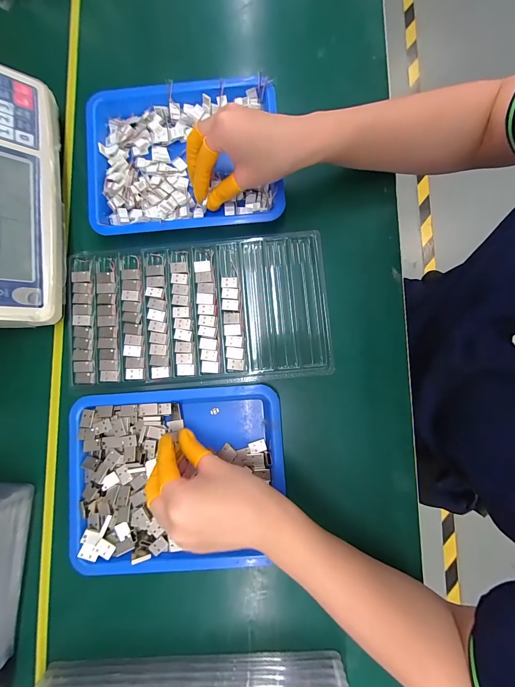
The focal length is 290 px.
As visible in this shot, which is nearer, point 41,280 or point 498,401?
point 498,401

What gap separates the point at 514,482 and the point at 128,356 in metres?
0.358

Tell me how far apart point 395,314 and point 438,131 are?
18.5cm

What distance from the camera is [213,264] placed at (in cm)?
33.4

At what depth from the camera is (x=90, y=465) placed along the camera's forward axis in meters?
0.297

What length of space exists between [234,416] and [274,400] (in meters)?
0.052

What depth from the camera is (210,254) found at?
0.336 meters

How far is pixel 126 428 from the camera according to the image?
0.298 m

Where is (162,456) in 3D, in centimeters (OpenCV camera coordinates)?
(-8.9, 10.5, 27.0)

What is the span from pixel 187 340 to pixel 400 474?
27.2 cm

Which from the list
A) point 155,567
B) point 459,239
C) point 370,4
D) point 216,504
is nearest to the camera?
point 216,504

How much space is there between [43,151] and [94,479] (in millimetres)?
356

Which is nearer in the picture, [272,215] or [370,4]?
[272,215]

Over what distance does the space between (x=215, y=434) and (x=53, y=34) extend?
611mm

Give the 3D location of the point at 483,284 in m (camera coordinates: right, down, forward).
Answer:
(0.195, -0.051, 0.252)

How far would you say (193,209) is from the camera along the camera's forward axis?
1.117ft

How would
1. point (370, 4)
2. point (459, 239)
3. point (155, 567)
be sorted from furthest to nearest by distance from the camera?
point (459, 239) > point (370, 4) > point (155, 567)

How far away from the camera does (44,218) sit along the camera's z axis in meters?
0.315

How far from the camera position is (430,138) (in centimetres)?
29.3

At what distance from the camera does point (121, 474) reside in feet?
0.987

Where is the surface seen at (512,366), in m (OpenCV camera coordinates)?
(0.184, 0.017, 0.210)

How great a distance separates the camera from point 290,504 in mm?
243

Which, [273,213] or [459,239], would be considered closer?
[273,213]
